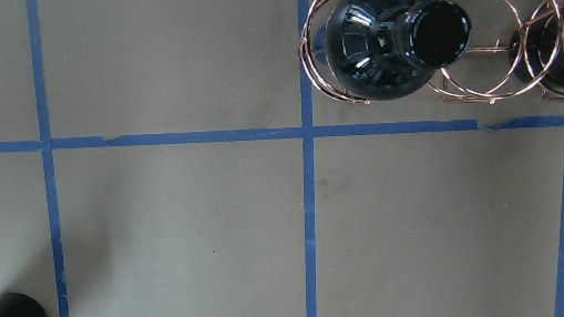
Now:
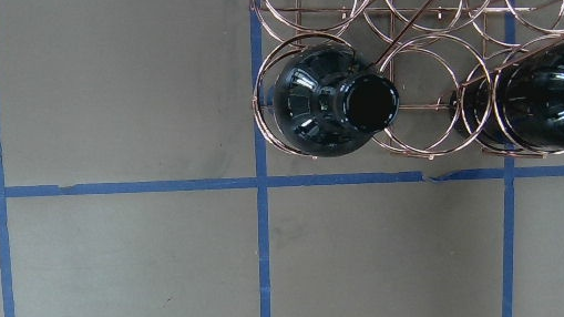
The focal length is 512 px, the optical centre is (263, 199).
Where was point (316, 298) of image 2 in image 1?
[362, 251]
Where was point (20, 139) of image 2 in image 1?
[64, 90]
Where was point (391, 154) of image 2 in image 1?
[445, 101]
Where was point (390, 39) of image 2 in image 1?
out of view
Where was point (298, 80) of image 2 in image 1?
[353, 17]
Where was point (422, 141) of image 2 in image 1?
[480, 85]
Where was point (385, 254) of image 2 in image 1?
[435, 206]
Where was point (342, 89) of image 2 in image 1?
[408, 19]
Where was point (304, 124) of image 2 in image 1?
[359, 64]
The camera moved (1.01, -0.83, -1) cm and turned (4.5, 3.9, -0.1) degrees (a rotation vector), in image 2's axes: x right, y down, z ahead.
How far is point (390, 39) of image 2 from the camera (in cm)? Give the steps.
Match in image 1: out of view, so can't triangulate
Depth by eye ≈ 47.1 cm
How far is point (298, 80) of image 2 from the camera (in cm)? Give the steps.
Match in image 1: (353, 17)
Lens distortion: small
Without the rotation = (353, 17) rotated by (-4.5, -3.9, 0.1) degrees = (316, 63)
Shift in x = 316 − 298 = 18 px
Pixels from centre = 316 − 263 = 53 px
Depth = (focal length × move right − pixels from centre × move ahead) ÷ shift = (512 × 1.01 − 53 × (-1)) ÷ 18 = (517.12 − (-53)) ÷ 18 = 570.12 ÷ 18 = 31.7 cm
